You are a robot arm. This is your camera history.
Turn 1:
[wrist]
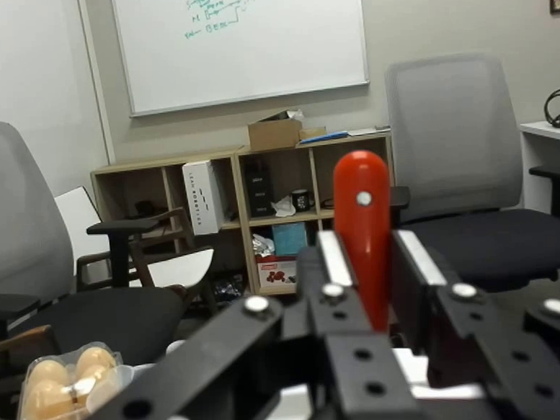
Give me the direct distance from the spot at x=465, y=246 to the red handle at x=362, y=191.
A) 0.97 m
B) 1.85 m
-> B
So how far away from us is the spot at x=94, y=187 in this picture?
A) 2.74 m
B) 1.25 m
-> A
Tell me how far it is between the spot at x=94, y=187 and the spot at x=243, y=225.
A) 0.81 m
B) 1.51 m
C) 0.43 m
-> A
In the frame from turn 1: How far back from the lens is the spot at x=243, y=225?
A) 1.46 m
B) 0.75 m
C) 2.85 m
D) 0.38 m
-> C
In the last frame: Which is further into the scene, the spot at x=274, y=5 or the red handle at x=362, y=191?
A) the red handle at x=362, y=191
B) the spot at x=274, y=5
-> B
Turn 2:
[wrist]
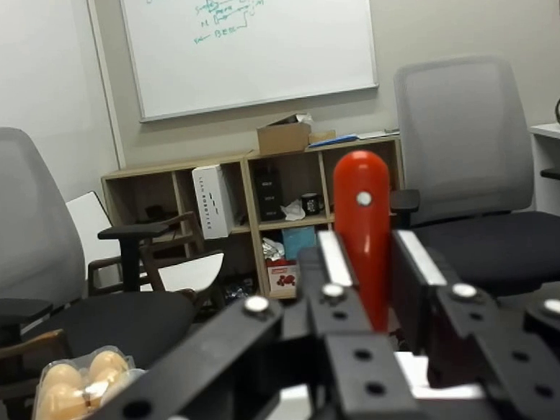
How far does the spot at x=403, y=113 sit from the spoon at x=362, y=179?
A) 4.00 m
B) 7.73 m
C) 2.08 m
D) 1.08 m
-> C
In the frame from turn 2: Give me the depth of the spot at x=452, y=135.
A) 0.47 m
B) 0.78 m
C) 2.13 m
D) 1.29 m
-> C
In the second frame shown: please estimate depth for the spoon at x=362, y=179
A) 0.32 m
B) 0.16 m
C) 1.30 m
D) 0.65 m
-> B
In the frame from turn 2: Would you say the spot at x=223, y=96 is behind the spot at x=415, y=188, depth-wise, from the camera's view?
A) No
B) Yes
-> B
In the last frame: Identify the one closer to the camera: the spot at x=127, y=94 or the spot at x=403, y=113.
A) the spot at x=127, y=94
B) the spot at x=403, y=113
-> B
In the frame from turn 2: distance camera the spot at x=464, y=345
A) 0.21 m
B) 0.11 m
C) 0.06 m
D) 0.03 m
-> B
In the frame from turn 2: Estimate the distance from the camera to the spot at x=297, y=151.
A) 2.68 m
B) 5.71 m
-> A
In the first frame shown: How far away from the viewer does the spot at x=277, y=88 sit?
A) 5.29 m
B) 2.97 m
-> B
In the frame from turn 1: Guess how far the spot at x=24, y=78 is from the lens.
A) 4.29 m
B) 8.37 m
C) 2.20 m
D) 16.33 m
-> C
